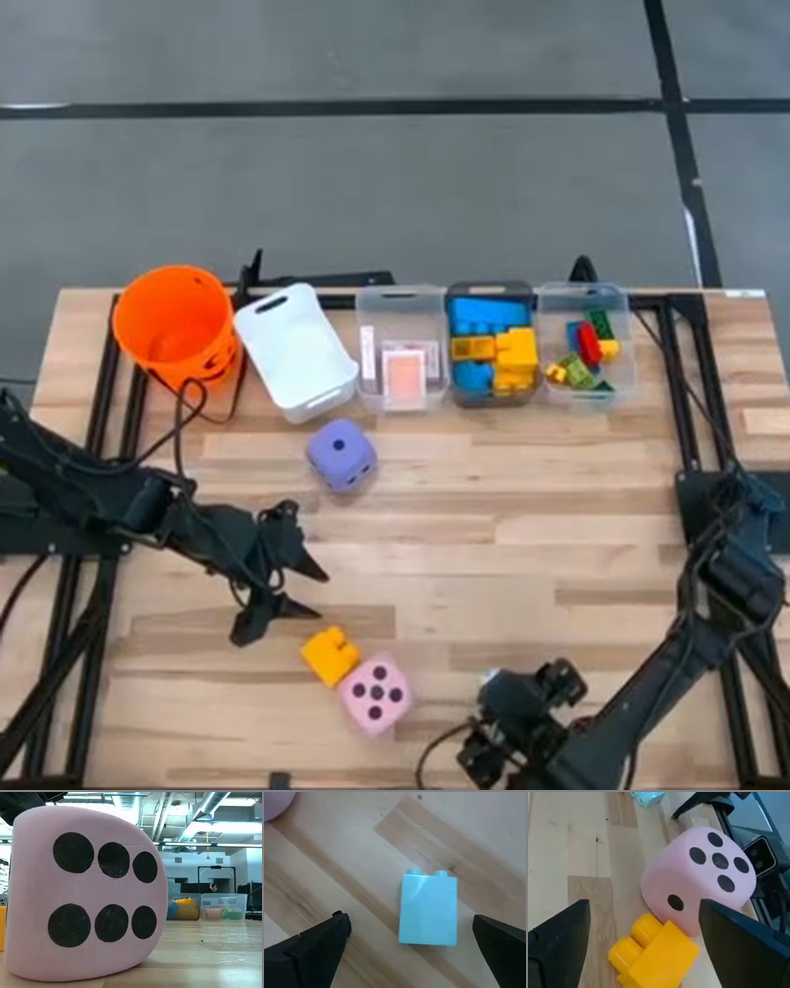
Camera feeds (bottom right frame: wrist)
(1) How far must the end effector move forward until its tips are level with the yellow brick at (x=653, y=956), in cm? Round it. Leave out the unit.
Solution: 7
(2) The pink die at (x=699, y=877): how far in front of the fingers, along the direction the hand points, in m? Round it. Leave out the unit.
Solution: 0.09
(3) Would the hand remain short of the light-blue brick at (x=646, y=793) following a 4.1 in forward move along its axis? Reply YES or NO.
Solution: YES
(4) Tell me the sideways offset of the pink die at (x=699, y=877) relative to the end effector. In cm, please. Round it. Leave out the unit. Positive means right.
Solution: 5
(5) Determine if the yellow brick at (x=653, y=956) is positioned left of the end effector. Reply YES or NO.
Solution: NO
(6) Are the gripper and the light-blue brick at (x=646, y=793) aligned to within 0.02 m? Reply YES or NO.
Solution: NO
